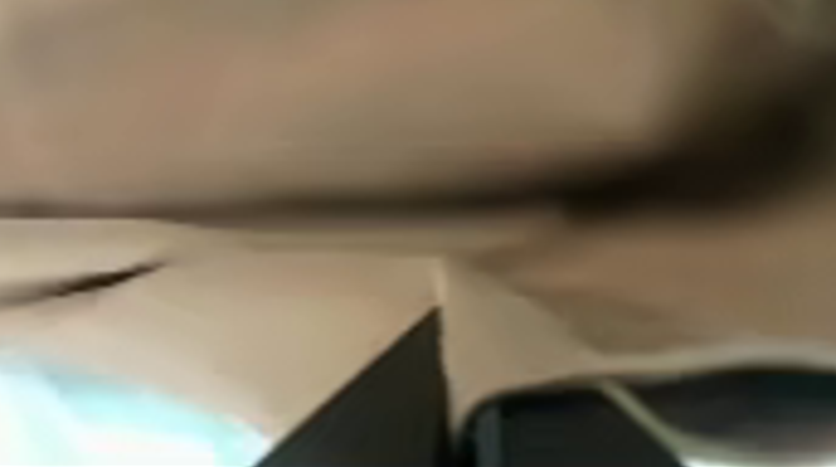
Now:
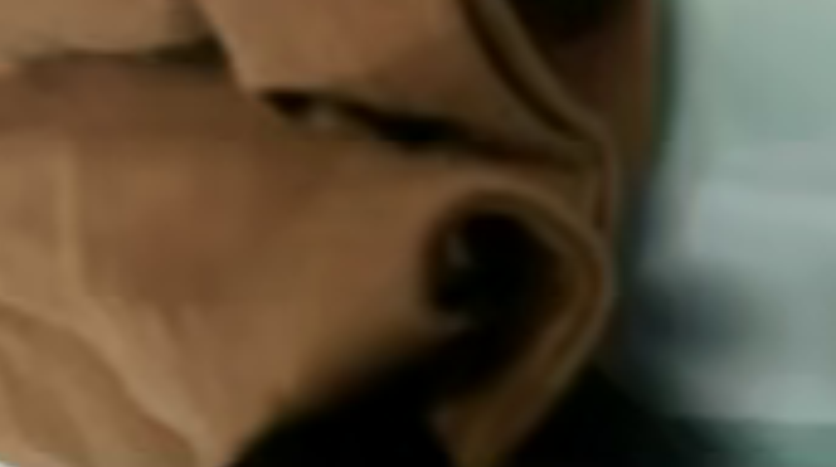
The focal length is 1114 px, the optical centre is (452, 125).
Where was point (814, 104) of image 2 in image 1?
out of view
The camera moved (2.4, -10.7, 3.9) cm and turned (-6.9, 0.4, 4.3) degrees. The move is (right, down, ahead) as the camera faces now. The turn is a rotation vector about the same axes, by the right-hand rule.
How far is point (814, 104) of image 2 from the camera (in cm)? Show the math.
Match in image 1: out of view, so can't triangulate
Depth ~ 11.7 cm
